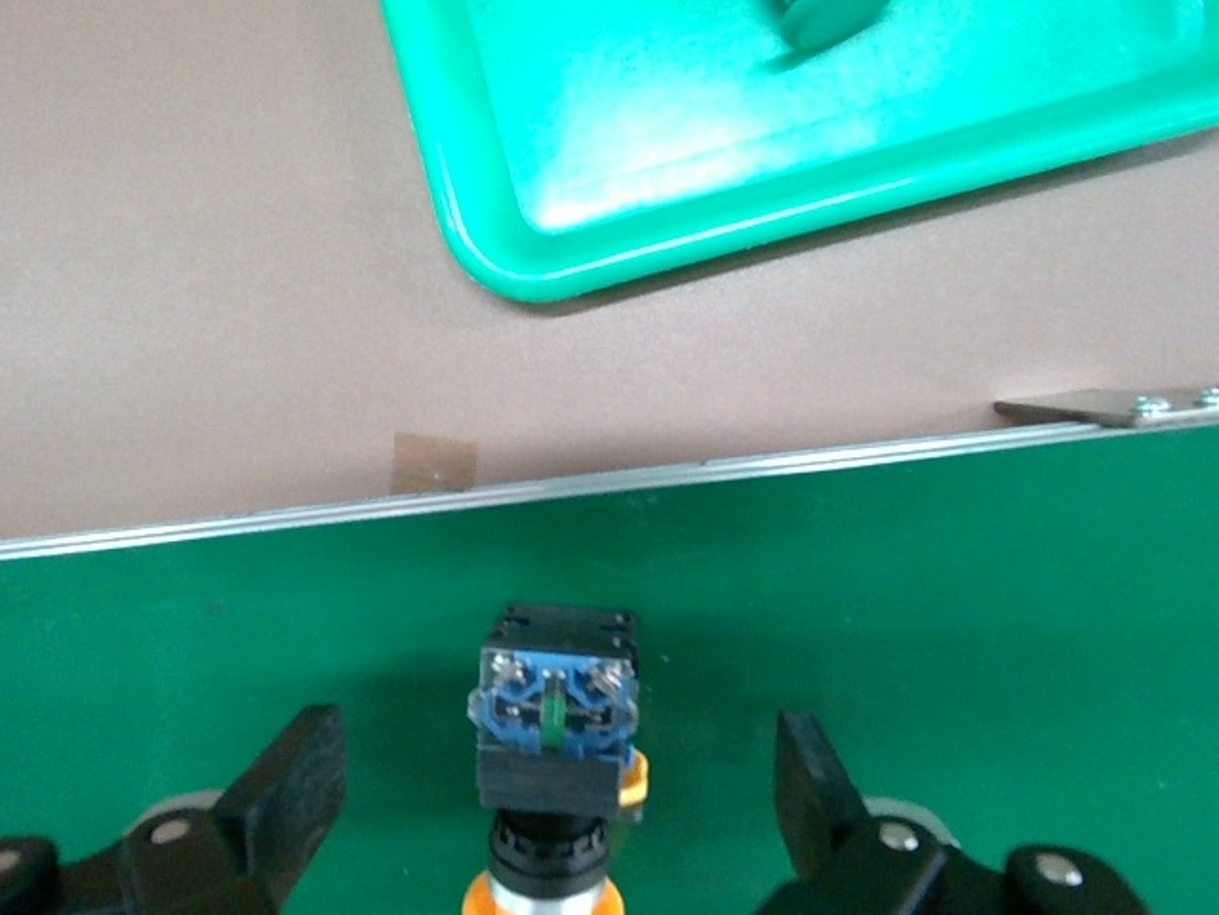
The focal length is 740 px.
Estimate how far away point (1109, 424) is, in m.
0.178
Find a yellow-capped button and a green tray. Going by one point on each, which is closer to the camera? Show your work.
Yellow-capped button: pixel (557, 725), depth ≈ 13.1 cm
Green tray: pixel (629, 115), depth ≈ 23.2 cm
Depths: 13.1 < 23.2
Closer: yellow-capped button
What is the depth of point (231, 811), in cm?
11.4
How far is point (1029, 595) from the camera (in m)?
0.176
